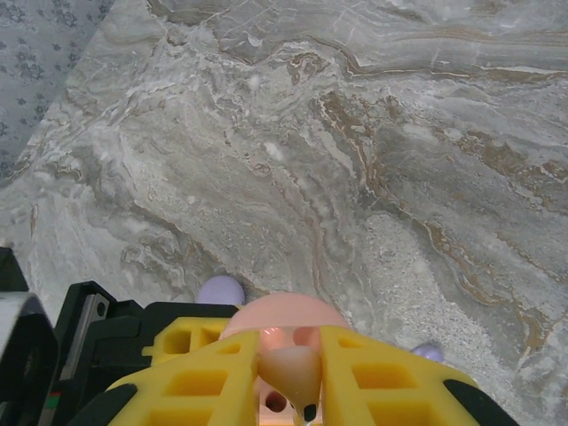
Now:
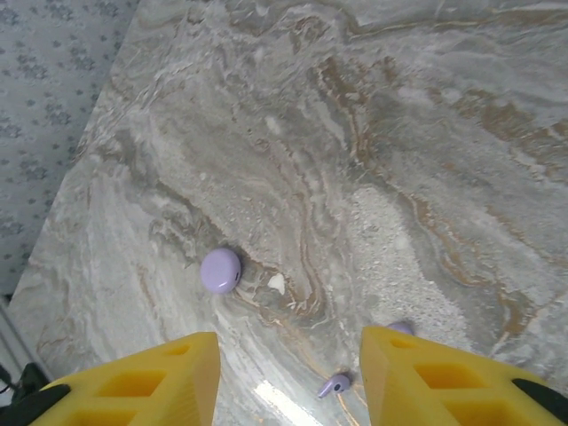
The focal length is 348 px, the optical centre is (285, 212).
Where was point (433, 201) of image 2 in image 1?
[447, 227]
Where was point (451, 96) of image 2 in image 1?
[453, 135]
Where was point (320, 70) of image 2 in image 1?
[322, 102]
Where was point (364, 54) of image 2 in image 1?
[366, 92]
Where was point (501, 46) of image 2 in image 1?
[492, 97]
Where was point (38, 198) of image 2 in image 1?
out of view
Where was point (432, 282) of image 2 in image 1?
[454, 303]
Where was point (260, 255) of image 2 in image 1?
[266, 282]
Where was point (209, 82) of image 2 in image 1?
[195, 104]
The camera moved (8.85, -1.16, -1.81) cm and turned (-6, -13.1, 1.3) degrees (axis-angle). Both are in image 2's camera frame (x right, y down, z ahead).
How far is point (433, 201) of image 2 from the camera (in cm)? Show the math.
Match in image 1: (447, 227)
Lens distortion: small
Corrected for the turn = (447, 227) rotated by (6, 13.1, -1.3) degrees = (558, 185)
Disparity in x = 558 - 433 = 125 px
Pixels from centre = 558 - 285 = 273 px
Depth = (focal length · move right - pixels from centre · move ahead) / disparity = (348 · 8.85 - 273 · (-1.81)) / 125 = (3079.8 - (-494.13)) / 125 = 3573.93 / 125 = 28.6 cm
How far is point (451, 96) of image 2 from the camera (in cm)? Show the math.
Match in image 1: (453, 135)
Lens distortion: small
Corrected for the turn = (453, 135) rotated by (6, 13.1, -1.3) degrees = (571, 74)
Disparity in x = 571 - 451 = 120 px
Pixels from centre = 571 - 285 = 286 px
Depth = (focal length · move right - pixels from centre · move ahead) / disparity = (348 · 8.85 - 286 · (-1.81)) / 120 = (3079.8 - (-517.66)) / 120 = 3597.46 / 120 = 30.0 cm
